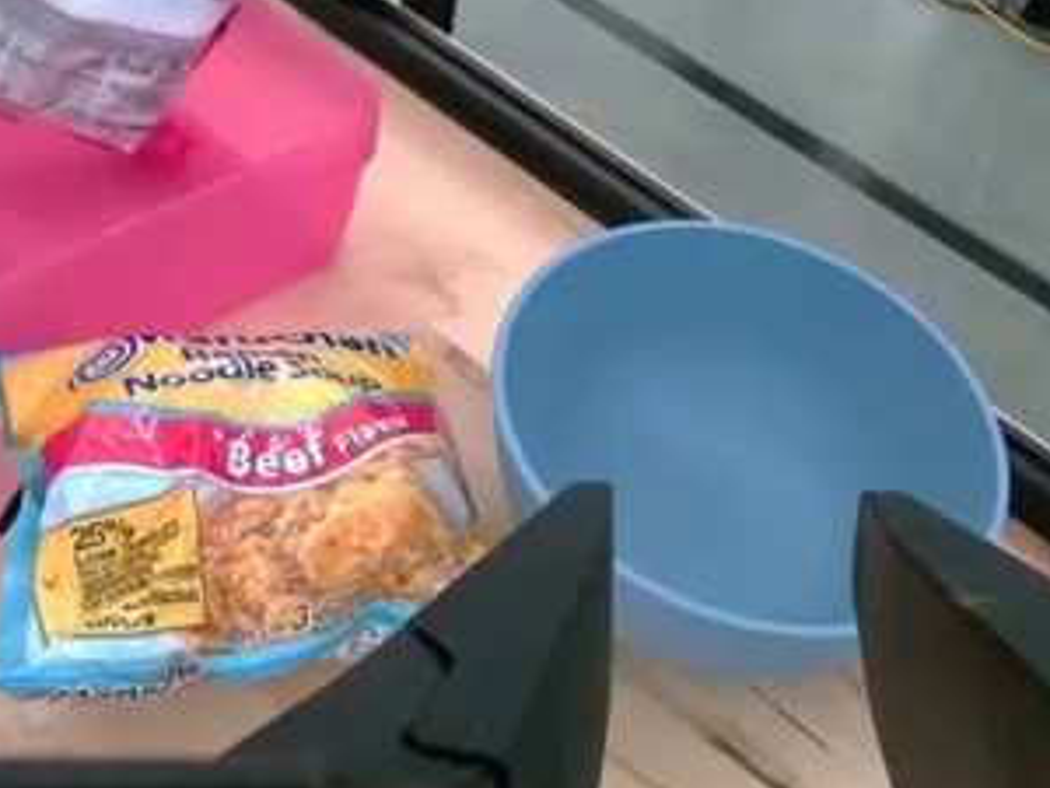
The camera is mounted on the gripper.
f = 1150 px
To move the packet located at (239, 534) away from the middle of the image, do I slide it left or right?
Left.
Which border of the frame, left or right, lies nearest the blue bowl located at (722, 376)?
Right.
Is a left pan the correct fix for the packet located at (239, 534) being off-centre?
Yes.
